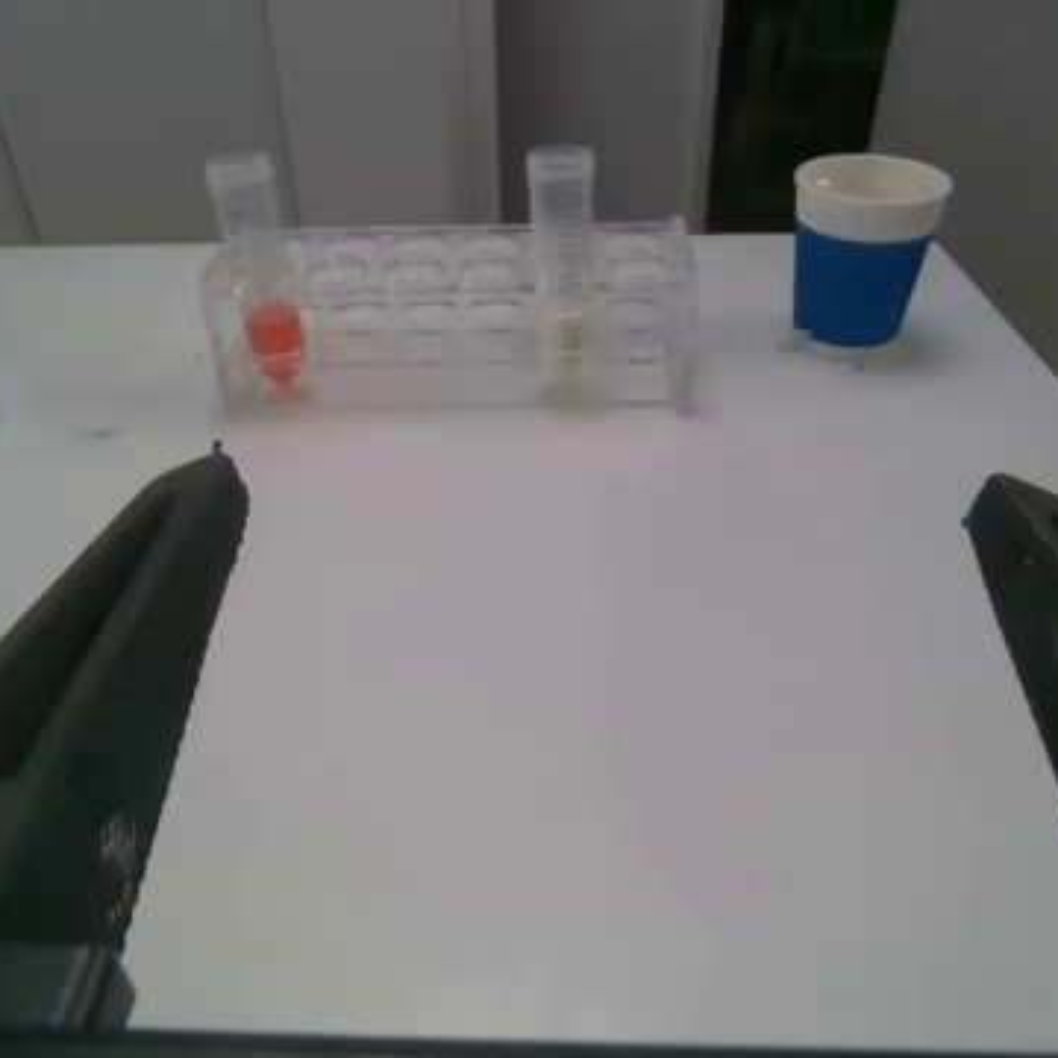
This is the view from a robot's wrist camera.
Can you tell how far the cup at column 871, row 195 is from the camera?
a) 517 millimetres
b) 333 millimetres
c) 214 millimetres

a) 517 millimetres

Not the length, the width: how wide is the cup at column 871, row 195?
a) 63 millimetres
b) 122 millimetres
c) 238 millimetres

a) 63 millimetres

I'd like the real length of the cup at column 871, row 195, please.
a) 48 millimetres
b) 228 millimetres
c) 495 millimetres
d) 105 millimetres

d) 105 millimetres

